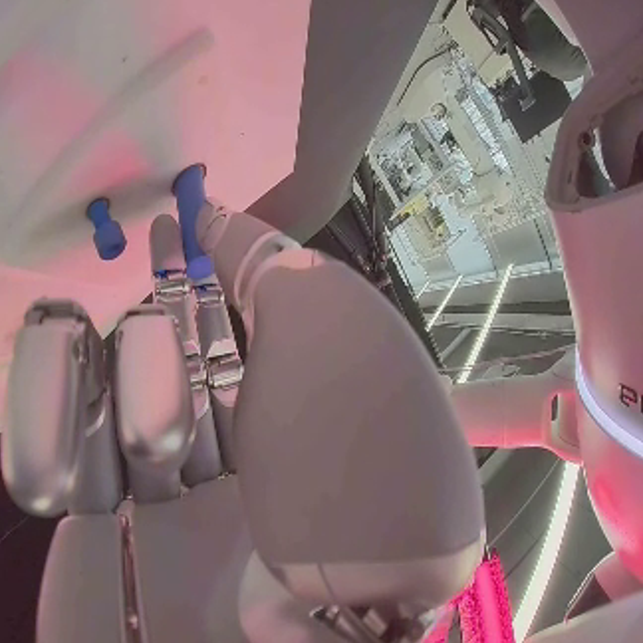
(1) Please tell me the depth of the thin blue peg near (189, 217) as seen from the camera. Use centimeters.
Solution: 11.3
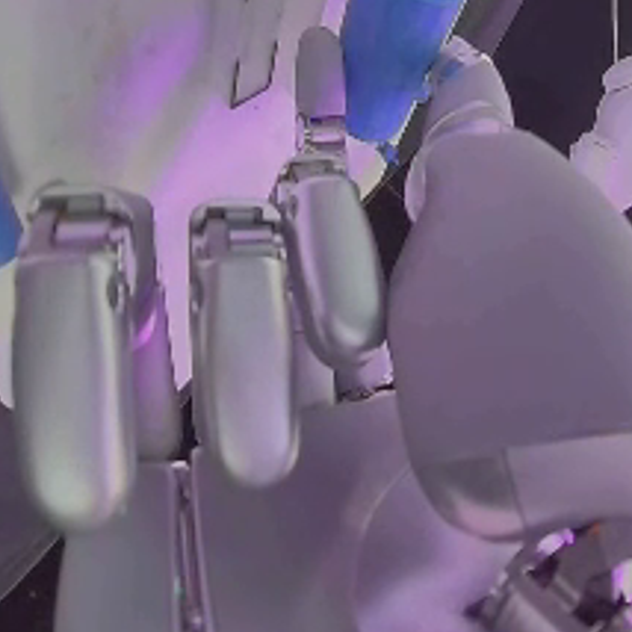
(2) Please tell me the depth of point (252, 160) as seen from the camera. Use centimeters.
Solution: 18.6
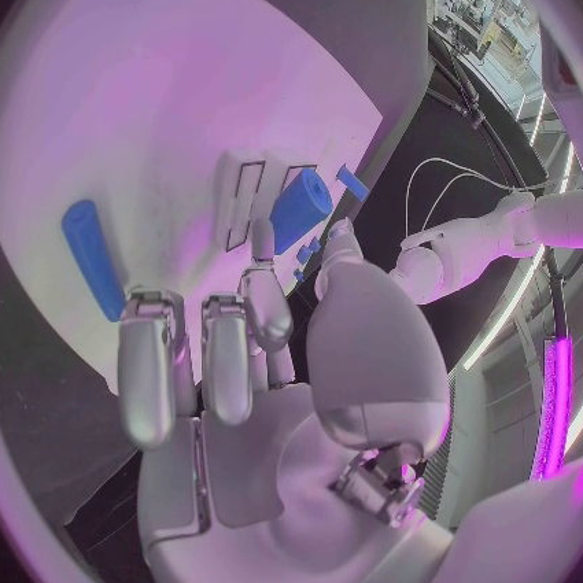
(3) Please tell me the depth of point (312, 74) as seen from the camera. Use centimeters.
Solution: 8.3
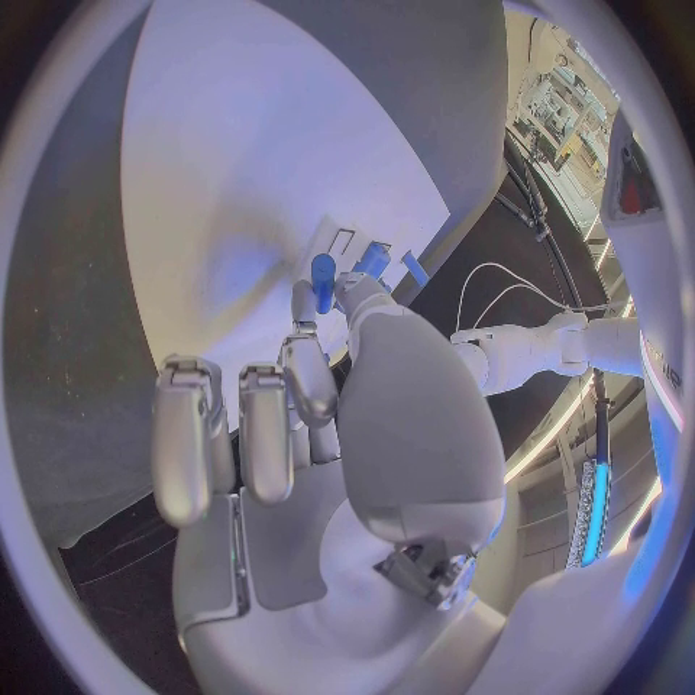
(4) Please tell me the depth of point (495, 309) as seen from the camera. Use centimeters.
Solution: 56.4
